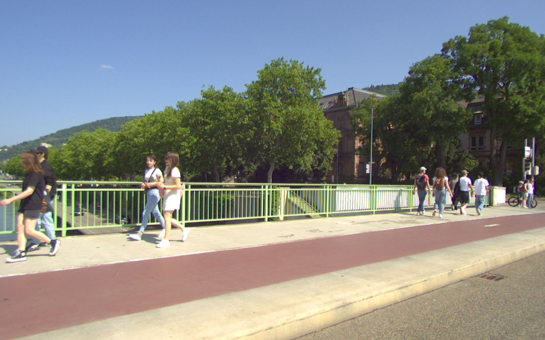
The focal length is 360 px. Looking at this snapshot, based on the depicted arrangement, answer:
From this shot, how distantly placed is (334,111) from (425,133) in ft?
102

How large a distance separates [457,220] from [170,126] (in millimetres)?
44509

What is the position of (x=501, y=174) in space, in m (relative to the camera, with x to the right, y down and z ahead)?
(27.39, 0.56, 43.84)

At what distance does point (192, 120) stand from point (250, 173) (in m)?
28.9

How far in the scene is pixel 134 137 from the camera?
2353 inches

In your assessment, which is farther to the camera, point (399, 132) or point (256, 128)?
point (399, 132)

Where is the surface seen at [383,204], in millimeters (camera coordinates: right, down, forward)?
(4143, 1243, 13501)

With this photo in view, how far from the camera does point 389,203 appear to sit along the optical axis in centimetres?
1372

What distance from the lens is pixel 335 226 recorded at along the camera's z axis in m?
9.32

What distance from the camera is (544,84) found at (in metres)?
37.4

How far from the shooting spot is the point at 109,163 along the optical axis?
75.7 m

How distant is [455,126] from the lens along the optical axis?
42.7m

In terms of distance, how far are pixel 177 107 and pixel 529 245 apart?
5372 cm

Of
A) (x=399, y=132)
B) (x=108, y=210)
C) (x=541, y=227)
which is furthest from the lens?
(x=399, y=132)

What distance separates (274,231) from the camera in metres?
8.22

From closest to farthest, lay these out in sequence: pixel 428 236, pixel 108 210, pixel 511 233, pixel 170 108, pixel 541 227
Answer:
1. pixel 108 210
2. pixel 428 236
3. pixel 511 233
4. pixel 541 227
5. pixel 170 108

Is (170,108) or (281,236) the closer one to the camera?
(281,236)

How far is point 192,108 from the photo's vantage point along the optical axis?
46698 millimetres

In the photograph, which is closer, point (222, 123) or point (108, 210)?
point (108, 210)

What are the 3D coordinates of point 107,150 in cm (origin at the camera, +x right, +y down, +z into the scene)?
(-3300, -378, 7012)

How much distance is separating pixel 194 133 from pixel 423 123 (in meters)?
27.8

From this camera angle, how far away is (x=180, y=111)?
48583 millimetres

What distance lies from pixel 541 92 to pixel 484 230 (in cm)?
3685
